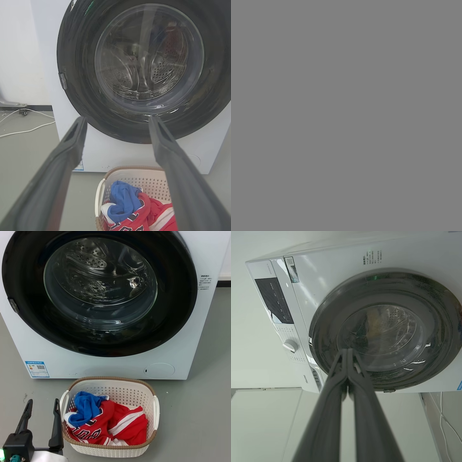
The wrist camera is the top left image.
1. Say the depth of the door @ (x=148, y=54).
46.7 cm or so.
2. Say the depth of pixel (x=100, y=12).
36.7 cm or so.
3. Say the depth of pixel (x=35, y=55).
103.3 cm or so.
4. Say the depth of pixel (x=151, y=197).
58.8 cm or so.
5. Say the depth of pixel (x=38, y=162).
79.6 cm or so.
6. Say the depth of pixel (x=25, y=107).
123.2 cm or so.
